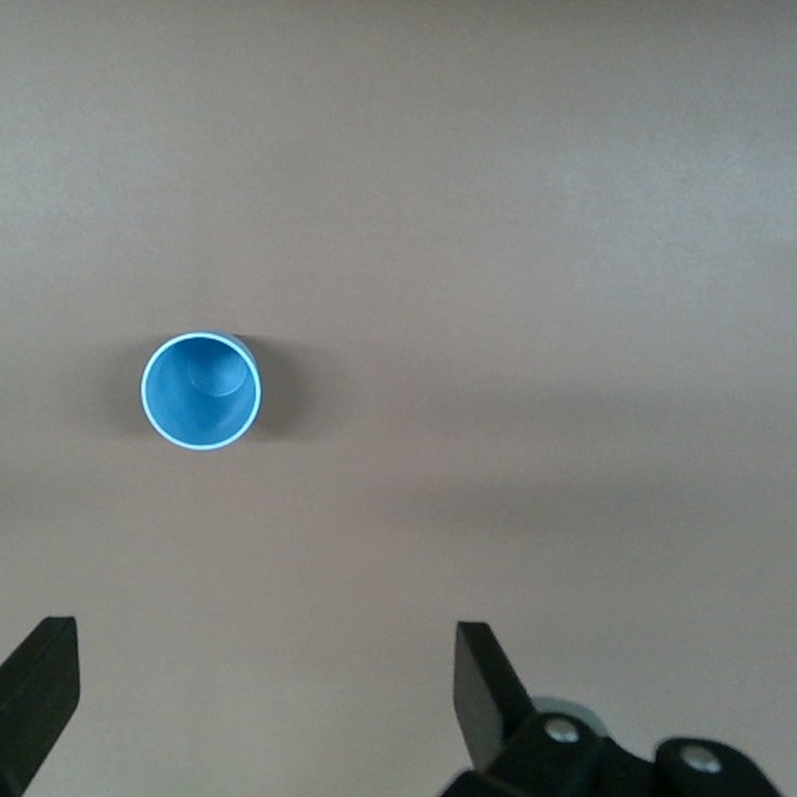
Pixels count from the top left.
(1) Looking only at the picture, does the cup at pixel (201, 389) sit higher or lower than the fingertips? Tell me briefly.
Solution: The cup at pixel (201, 389) is higher in the picture.
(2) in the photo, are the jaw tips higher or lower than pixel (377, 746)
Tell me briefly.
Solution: In the photo, the jaw tips appear higher than pixel (377, 746).
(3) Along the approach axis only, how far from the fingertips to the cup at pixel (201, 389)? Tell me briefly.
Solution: About 37.1 cm.
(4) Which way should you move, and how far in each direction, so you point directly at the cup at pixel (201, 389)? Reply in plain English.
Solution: Needs 7.9 cm to the left and 2.7 cm up to point at the cup at pixel (201, 389).
